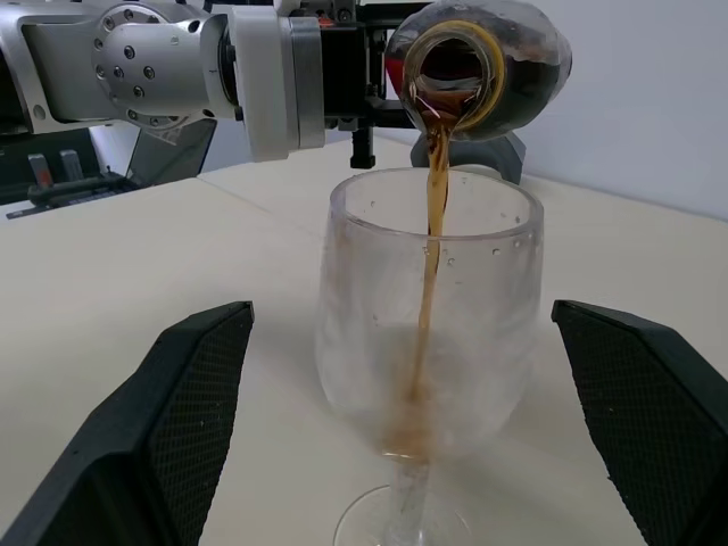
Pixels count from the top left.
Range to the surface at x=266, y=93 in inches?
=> 6.6
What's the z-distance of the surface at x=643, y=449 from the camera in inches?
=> 2.8
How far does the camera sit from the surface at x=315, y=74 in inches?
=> 6.6
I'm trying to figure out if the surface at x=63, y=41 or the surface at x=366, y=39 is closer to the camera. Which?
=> surface at x=366, y=39
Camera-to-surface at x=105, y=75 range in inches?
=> 8.2
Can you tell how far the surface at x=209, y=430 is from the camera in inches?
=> 2.9
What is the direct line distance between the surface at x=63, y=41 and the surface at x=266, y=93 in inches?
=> 4.5
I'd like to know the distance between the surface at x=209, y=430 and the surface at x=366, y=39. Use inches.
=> 6.0
